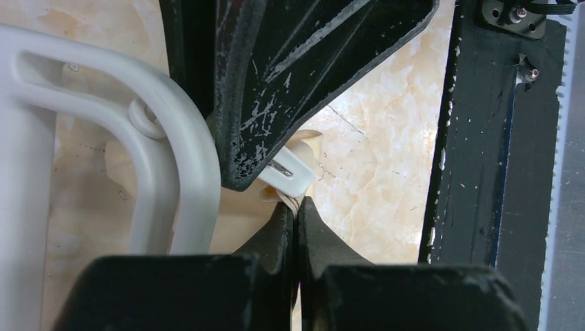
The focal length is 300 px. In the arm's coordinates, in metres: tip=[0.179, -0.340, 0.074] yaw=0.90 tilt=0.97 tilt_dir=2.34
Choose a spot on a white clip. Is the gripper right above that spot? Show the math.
White clip: pixel (287, 174)
Going straight down, the gripper lands at: (280, 200)
Gap right in the picture ≈ -0.011 m (measured in the arm's xy plane; from this camera angle, the point appears right of the landing spot)
Gap up in the picture ≈ 0.013 m
Picture right, in the arm's axes = (cos(yaw), sin(yaw)) = (cos(0.90), sin(0.90)) = (0.622, 0.783)
Picture up, in the arm's axes = (-sin(yaw), cos(yaw)) = (-0.783, 0.622)
Move = gap right * picture right + gap up * picture up = -0.011 * (0.622, 0.783) + 0.013 * (-0.783, 0.622) = (-0.017, -0.001) m
Target = tip + move = (0.179, -0.340) + (-0.017, -0.001) = (0.162, -0.341) m
Distance to move = sqrt((-0.017)^2 + (-0.001)^2) = 0.017 m
Lined up (within 0.02 m)? 0.017 < 0.02, so yes
